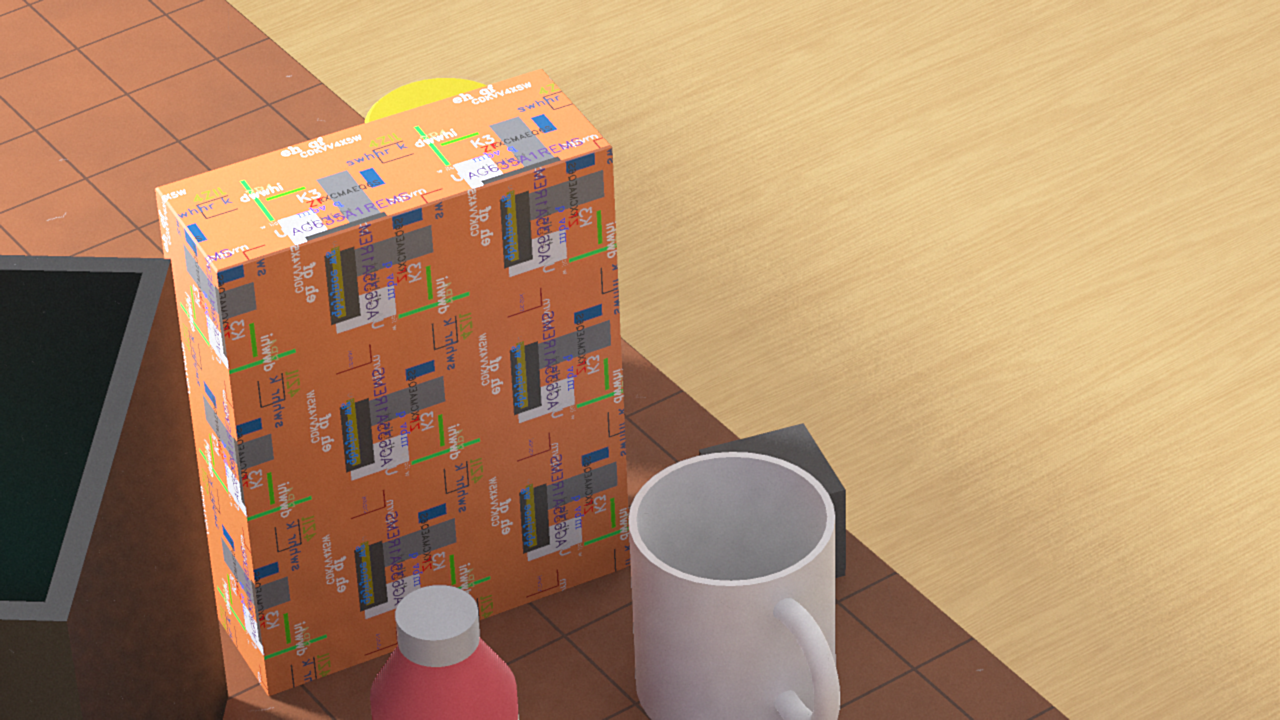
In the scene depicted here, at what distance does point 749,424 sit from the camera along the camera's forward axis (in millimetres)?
2921

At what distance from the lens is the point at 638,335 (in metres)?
3.010

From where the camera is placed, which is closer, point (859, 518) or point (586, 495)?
point (586, 495)

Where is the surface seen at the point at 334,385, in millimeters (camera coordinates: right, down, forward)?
(-117, 10, 1507)

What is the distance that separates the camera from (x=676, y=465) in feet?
5.100

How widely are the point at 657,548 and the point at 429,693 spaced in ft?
0.556

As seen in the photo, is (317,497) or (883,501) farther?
(883,501)

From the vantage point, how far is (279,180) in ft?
4.904

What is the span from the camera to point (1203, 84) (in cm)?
325.4

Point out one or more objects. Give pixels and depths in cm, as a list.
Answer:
- box (403,371): 152.0 cm

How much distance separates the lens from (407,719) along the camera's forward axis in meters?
1.431

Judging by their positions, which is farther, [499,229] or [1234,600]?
[1234,600]

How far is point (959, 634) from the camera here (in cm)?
159.9

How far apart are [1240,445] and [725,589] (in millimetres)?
1445

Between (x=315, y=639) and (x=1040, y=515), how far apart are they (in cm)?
132.0

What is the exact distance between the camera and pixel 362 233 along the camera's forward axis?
1.473 metres

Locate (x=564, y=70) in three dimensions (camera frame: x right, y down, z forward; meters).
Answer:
(-0.063, -0.243, 3.300)

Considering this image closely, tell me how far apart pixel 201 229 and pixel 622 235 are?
1.649 meters
